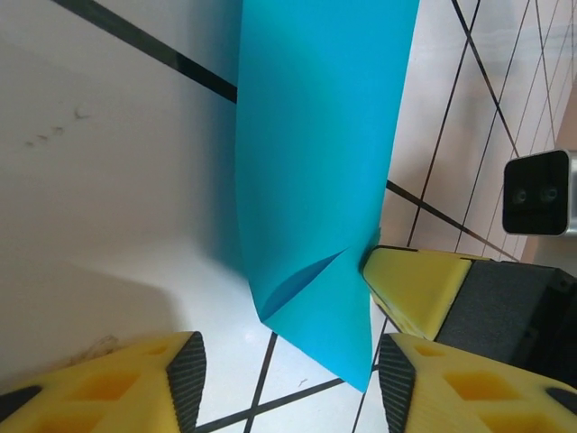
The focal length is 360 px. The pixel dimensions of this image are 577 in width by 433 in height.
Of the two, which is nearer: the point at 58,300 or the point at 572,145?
the point at 58,300

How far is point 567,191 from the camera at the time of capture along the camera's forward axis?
16.5 cm

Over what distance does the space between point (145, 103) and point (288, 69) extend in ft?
0.14

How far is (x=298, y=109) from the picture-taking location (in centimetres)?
10.6

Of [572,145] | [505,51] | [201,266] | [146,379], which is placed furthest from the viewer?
[572,145]

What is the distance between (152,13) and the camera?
74mm

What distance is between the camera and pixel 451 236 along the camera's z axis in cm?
26.4

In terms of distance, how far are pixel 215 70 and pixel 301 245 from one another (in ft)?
0.20

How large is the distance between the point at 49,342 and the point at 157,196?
38 millimetres

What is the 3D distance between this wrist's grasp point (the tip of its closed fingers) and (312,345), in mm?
49

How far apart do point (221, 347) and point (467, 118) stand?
212 mm

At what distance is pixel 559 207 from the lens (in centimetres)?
16.8

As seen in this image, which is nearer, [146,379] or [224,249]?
[146,379]

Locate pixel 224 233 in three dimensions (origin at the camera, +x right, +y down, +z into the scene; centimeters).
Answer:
(-1.8, 0.4, 10.1)

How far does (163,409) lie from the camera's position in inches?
2.65

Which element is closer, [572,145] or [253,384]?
[253,384]

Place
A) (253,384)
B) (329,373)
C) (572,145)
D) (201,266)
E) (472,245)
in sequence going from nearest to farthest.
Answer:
(201,266), (253,384), (329,373), (472,245), (572,145)

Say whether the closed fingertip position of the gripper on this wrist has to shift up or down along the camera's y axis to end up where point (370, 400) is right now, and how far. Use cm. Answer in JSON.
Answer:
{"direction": "down", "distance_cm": 7.7}

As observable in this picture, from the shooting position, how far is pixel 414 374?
0.229ft

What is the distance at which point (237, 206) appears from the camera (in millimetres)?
98

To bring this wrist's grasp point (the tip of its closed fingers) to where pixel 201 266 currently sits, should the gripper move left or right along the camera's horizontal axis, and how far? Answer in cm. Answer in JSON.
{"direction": "left", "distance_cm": 2.5}

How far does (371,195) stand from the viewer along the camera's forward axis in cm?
14.9

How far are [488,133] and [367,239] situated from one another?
187 millimetres

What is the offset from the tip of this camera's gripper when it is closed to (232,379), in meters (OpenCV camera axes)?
(-0.020, 0.019, 0.024)

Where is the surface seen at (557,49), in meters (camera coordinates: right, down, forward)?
(0.315, -0.197, 0.412)

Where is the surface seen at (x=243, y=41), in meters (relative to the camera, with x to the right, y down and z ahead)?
(-0.011, -0.044, 0.088)

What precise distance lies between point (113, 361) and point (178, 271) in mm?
26
